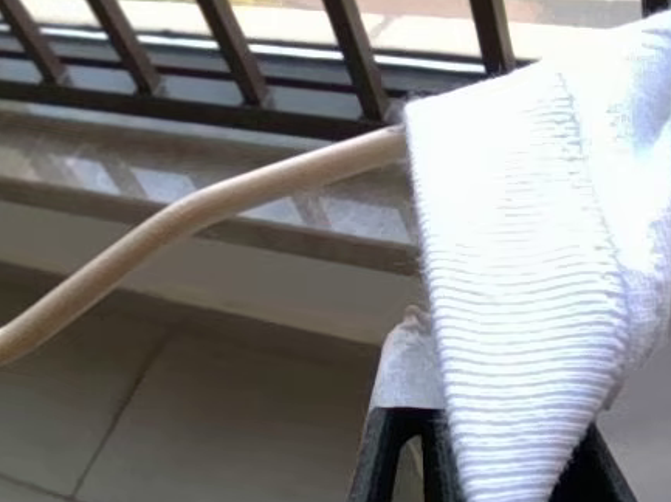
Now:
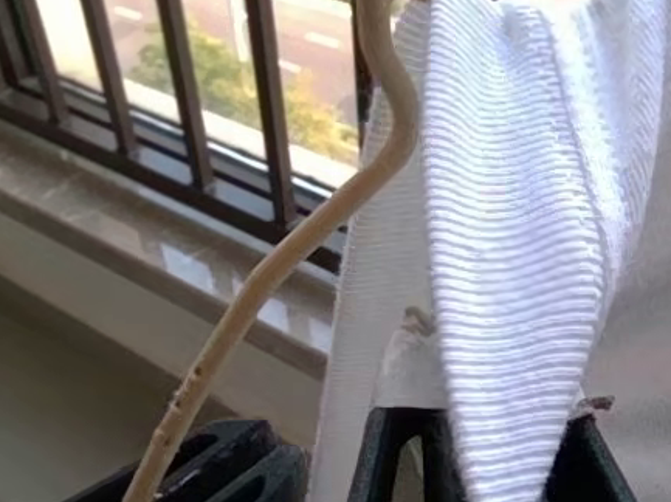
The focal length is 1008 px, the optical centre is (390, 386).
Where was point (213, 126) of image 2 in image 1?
[44, 10]
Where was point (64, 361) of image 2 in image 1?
[1, 307]
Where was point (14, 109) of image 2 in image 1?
out of view
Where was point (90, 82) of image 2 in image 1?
out of view
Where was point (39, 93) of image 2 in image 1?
out of view
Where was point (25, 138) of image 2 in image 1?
out of view
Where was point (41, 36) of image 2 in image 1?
out of view
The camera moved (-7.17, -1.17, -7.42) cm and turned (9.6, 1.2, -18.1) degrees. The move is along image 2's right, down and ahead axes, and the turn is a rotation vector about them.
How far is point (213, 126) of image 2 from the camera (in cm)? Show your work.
Same point in image 1: (44, 10)
Lens distortion: small
With the camera's turn undone = (44, 10) rotated by (-9.6, -1.2, 18.1) degrees = (142, 102)
Parallax in x = 142 − 213 = -71 px
Pixels from centre = 142 − 390 = -248 px
Depth = (focal length × move right − pixels from centre × move ahead) / parallax = (1008 × (-7.17) − (-248) × (-7.42)) / (-71) = (-7227.36 − 1840.16) / (-71) = -9067.52 / (-71) = 127.7 cm
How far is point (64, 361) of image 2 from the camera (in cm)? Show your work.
Same point in image 1: (1, 307)
Lens distortion: small
With the camera's turn undone = (1, 307) rotated by (-9.6, -1.2, 18.1) degrees = (-2, 353)
Parallax in x = -2 − 64 = -66 px
Pixels from centre = -2 − 390 = -392 px
Depth = (focal length × move right − pixels from centre × move ahead) / parallax = (1008 × (-7.17) − (-392) × (-7.42)) / (-66) = (-7227.36 − 2908.64) / (-66) = -10136 / (-66) = 153.6 cm
